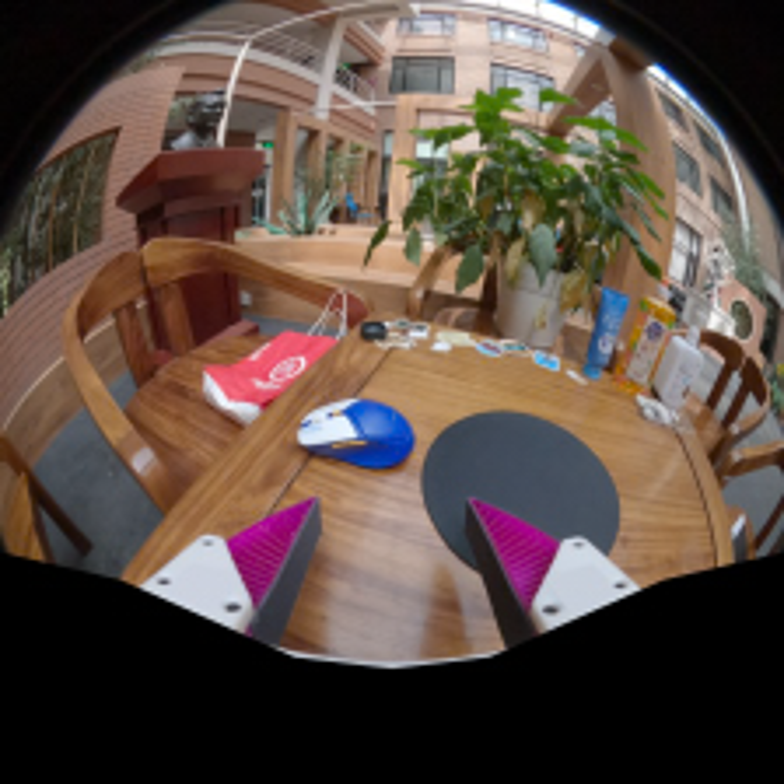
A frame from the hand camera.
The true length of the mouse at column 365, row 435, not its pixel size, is 4.0 inches.
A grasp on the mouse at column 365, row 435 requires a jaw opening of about 2.1 inches.
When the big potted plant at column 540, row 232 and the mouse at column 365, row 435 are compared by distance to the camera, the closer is the mouse.
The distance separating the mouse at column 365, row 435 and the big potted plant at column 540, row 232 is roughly 26.0 inches.
